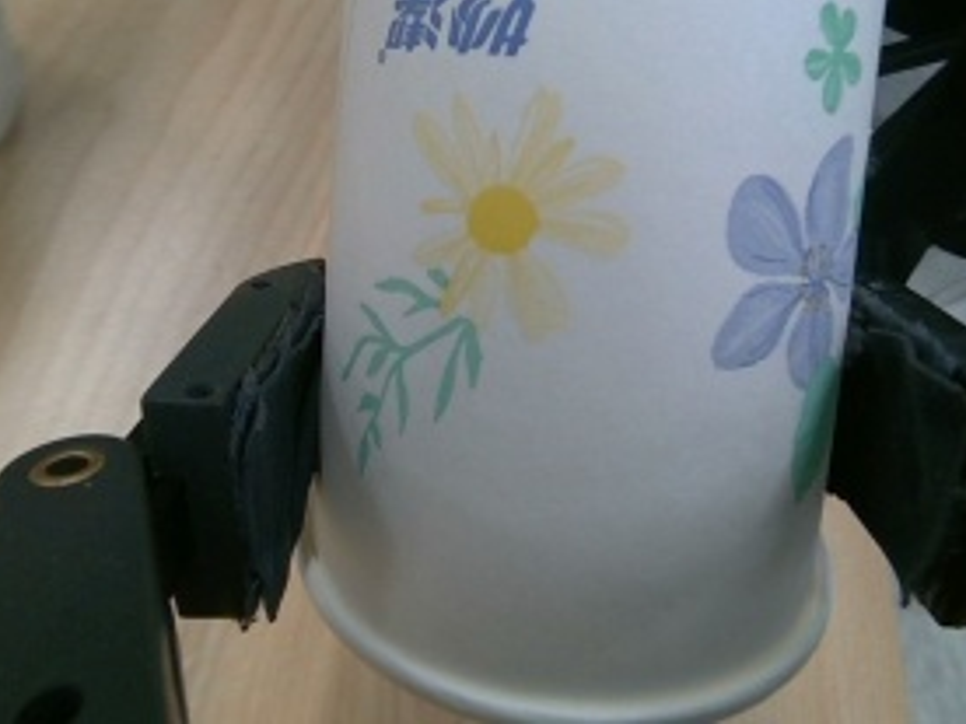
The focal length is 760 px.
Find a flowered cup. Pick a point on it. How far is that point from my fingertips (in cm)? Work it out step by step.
Where the fingertips would meet: pixel (554, 318), depth ≈ 11.2 cm
Flowered cup: pixel (614, 33), depth ≈ 6.5 cm
Forward = object depth − fingertip depth = 6.5 − 11.2 = -4.7 cm
Right of the fingertips ≈ 0.1 cm
Down from the fingertips ≈ -2.5 cm
Straight-line distance = √(forward² + right² + down²) = √((-4.7)² + 0.1² + (-2.5)²) = 5.3 cm
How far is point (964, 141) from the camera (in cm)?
36.3
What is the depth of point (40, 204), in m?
0.202
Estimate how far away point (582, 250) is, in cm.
6.9
